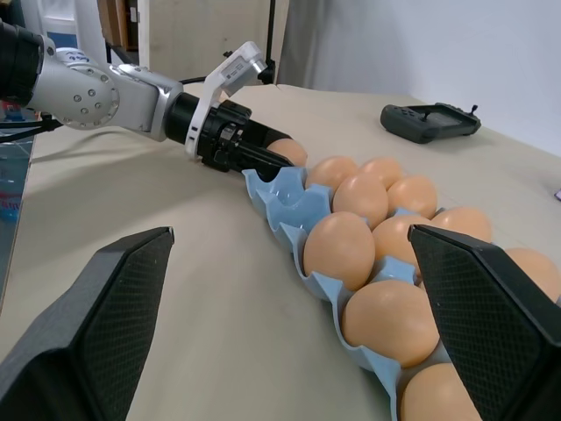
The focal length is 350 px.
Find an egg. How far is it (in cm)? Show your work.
Location: (339, 250)
Edge pixels: (308, 236), (373, 259)
Apparent span = √((373 - 308)² + (259 - 236)²) = 69 px
True span ≈ 4.1 cm
Distance = focal length · true span / apparent span = 350 · 4.1 / 69 = 20.8 cm
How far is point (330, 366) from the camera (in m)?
0.178
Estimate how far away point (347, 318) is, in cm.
17.3
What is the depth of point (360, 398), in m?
0.165
